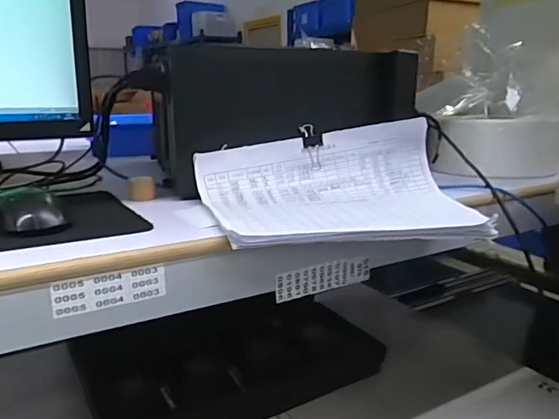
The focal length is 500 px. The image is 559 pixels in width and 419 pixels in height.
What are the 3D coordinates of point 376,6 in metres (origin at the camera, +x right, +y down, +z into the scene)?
(0.244, -0.513, 1.254)

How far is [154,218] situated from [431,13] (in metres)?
0.776

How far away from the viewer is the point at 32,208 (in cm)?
45.7

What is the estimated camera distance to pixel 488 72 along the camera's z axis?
683mm

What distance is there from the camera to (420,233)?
1.583 ft

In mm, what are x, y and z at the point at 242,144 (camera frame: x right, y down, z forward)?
(-45, -79, 601)

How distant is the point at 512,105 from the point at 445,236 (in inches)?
11.33

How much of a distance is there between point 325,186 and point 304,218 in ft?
0.324

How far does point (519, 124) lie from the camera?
0.740 metres

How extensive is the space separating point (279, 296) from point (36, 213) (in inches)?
9.53

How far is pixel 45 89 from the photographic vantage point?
0.662 meters

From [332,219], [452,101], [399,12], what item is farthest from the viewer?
[399,12]

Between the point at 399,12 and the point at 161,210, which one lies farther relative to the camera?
the point at 399,12

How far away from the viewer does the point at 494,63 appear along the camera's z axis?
675 mm

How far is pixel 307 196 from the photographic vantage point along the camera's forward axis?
0.587m

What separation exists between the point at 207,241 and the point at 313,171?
205mm

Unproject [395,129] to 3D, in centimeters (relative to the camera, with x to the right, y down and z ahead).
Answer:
(13.8, -9.5, 59.2)

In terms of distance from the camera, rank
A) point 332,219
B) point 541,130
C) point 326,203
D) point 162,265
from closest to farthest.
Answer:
1. point 162,265
2. point 332,219
3. point 326,203
4. point 541,130

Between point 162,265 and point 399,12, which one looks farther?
point 399,12

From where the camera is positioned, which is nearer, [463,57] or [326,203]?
[326,203]

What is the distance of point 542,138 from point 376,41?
68.8 centimetres

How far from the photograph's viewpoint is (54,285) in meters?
0.385

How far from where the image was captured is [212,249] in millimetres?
450
